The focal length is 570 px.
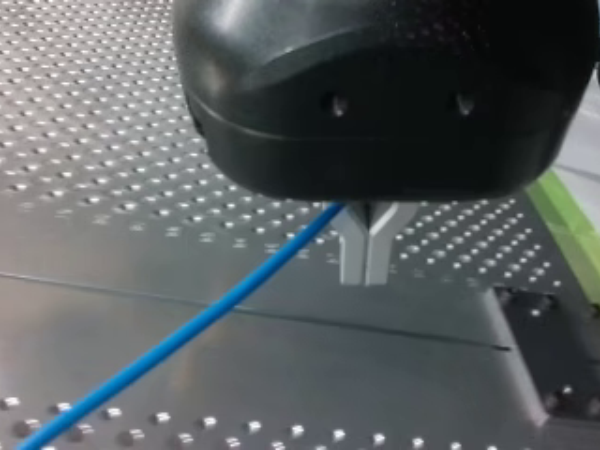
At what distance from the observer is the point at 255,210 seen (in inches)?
14.91

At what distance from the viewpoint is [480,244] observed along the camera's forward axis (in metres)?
0.42

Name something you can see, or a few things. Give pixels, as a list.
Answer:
- blue cable [192, 329]

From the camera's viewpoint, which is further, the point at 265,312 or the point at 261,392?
the point at 265,312

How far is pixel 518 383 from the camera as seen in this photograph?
31.7 cm

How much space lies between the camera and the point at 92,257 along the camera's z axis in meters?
0.31

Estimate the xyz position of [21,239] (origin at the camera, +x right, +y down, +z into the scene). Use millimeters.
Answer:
(-145, 8, 305)

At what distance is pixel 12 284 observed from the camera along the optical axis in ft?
0.92

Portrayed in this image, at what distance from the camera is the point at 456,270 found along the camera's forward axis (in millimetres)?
385

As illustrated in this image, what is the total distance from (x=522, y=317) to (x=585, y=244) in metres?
0.14

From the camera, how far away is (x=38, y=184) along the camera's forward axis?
34.2 centimetres

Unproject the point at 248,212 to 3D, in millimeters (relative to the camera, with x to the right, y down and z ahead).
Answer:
(-34, -8, 373)

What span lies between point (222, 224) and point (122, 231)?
60 mm

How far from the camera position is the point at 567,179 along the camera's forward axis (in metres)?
0.55

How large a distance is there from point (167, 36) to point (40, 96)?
17.5 cm

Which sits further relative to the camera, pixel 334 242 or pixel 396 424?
pixel 334 242

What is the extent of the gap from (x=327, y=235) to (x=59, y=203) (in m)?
0.16

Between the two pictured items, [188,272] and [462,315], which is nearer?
[188,272]
